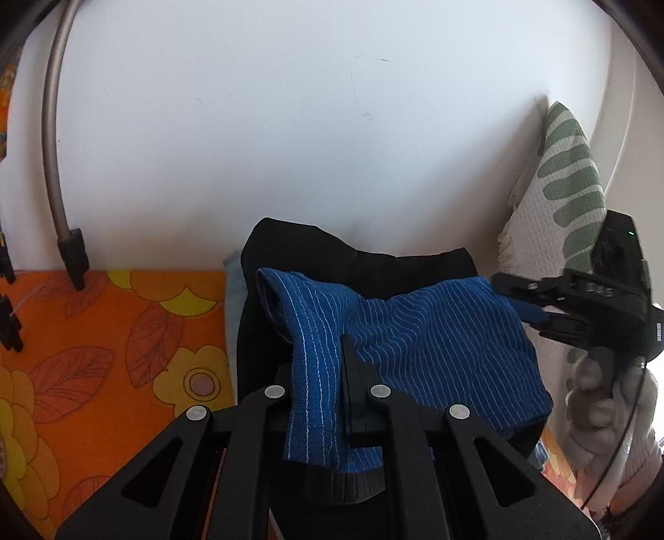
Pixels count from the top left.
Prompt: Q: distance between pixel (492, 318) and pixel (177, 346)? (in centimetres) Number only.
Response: 23.8

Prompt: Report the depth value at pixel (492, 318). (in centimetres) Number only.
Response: 16.6

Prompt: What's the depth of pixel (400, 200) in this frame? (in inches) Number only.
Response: 11.4

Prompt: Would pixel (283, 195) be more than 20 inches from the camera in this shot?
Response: No.

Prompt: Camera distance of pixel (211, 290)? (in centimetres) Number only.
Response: 21.4

